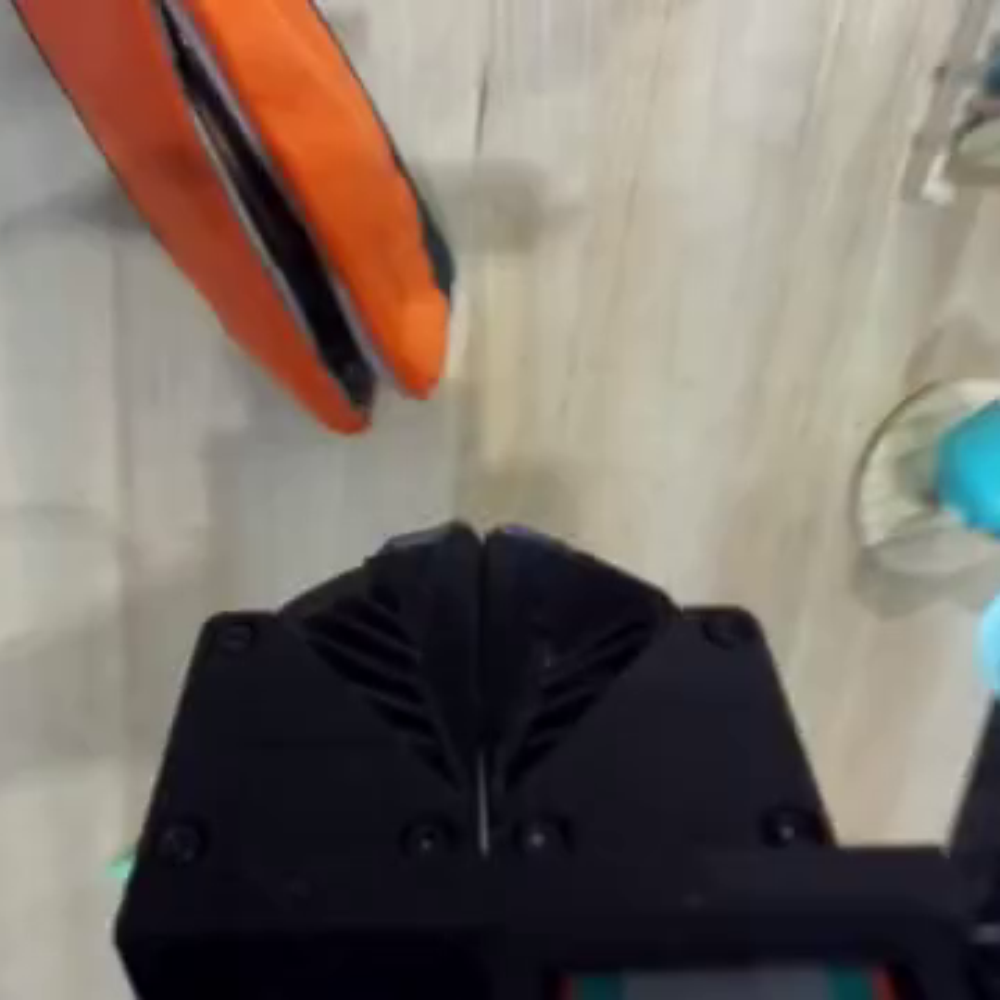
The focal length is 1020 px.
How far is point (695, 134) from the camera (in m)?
0.407
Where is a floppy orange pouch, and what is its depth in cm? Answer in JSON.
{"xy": [218, 95], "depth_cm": 27.4}
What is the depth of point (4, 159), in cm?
35.5
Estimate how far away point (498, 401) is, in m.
0.428
